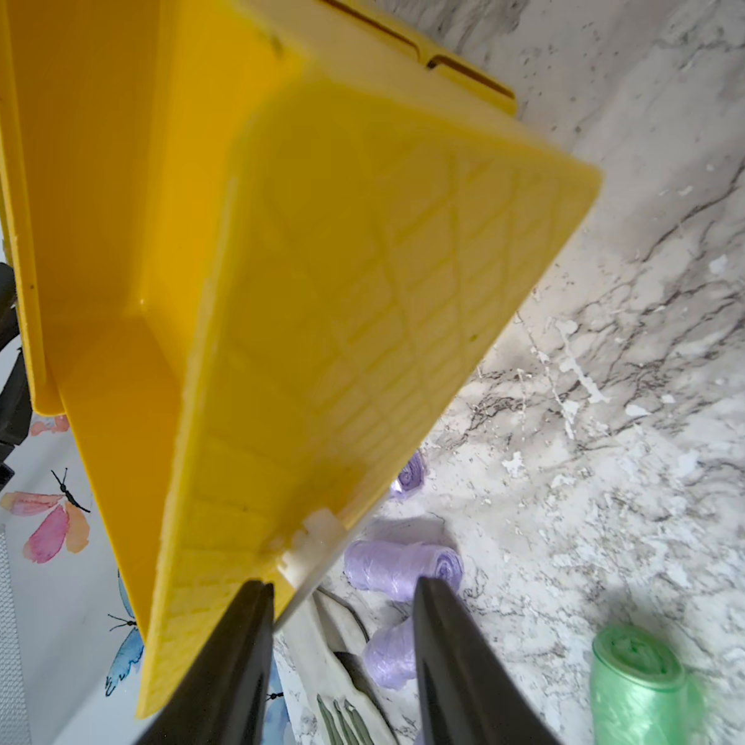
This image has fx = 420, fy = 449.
The purple roll at (382,565) is positioned to the gripper's right.
Moving straight along its axis, the tool tip reaches the level of the purple roll at (382,565) after 15.6 cm.
